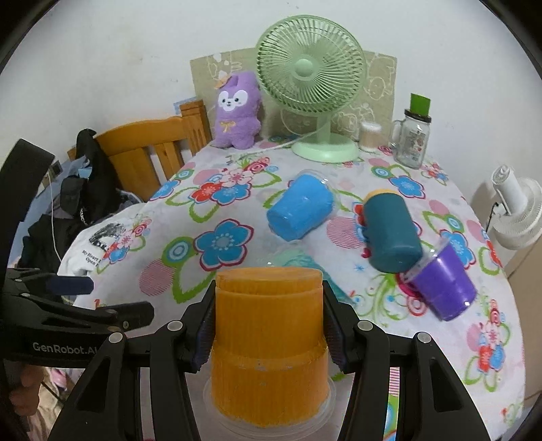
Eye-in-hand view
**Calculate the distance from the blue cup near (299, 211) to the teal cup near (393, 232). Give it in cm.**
11.3 cm

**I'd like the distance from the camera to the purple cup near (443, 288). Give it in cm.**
14.9 cm

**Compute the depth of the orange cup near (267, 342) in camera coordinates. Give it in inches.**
3.0 in

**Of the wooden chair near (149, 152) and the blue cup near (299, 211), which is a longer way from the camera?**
The wooden chair

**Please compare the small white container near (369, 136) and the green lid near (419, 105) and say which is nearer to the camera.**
The green lid

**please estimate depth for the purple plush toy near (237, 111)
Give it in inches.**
18.3 in

